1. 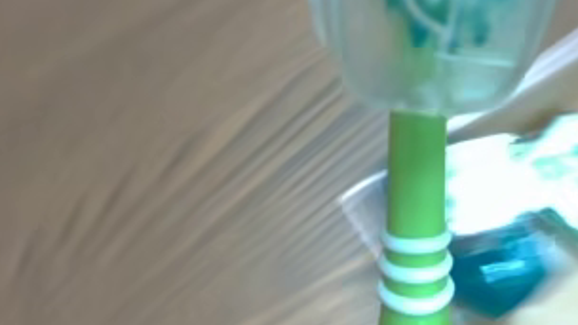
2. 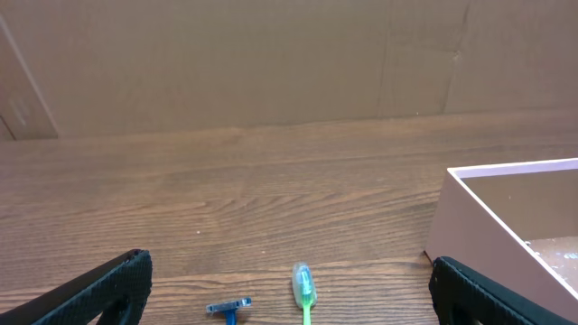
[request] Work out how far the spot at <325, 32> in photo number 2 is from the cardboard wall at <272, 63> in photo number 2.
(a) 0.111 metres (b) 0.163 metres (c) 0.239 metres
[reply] a
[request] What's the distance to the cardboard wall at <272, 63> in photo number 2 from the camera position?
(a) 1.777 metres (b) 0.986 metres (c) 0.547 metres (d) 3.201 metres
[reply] c
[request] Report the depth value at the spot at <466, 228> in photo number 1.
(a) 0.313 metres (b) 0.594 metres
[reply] a
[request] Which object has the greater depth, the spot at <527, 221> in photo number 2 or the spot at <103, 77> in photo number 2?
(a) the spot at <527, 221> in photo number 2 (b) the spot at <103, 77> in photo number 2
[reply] b
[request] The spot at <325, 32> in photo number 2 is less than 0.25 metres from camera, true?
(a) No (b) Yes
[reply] a
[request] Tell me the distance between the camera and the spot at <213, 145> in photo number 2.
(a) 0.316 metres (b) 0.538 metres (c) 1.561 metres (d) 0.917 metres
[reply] b
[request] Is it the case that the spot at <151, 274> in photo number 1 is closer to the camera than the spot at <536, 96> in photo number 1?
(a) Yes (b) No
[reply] b
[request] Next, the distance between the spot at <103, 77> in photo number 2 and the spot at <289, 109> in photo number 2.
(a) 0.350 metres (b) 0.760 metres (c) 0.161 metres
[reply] a
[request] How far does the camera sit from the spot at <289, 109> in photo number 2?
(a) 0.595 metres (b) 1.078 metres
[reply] a
